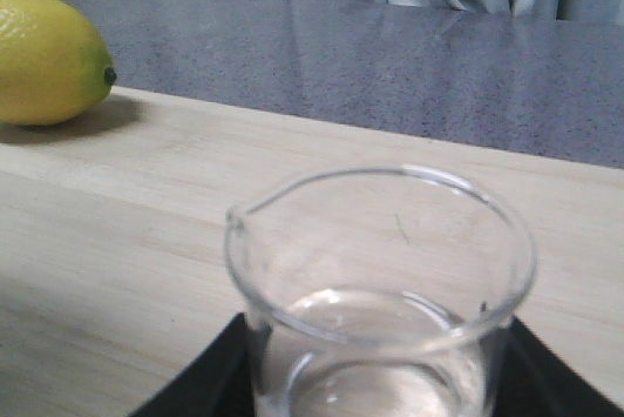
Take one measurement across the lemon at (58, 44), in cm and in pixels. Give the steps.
True size ≈ 5.6 cm
Edge pixels: (58, 0), (58, 122)
Size in the image = 122 - 0 = 122 px
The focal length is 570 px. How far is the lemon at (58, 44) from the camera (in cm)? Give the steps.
Depth = focal length × true size / size in the image = 570 × 5.6 / 122 = 26.2 cm
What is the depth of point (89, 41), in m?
0.27
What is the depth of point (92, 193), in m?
0.23
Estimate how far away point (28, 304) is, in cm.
16.8
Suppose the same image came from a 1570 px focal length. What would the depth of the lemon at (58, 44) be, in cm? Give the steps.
Depth = focal length × true size / size in the image = 1570 × 5.6 / 122 = 72.1 cm
